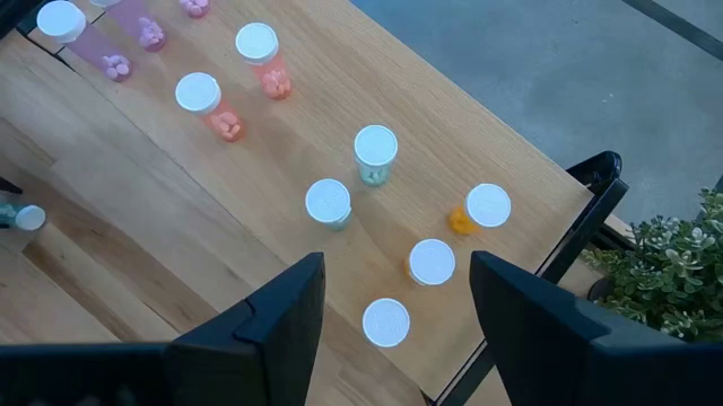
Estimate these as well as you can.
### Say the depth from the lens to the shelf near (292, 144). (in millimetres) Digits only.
284

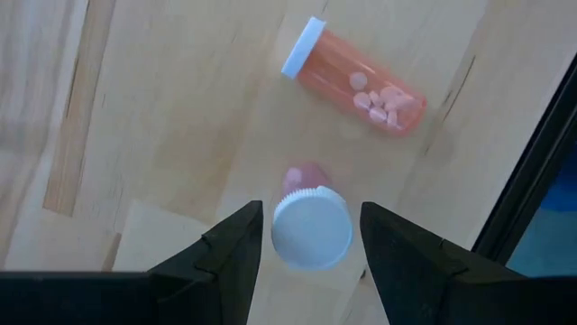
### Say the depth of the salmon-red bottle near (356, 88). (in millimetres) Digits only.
148

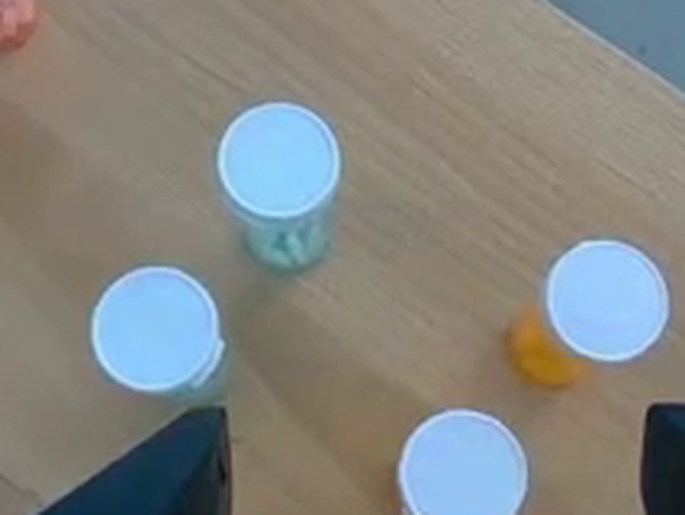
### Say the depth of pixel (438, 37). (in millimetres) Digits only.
298

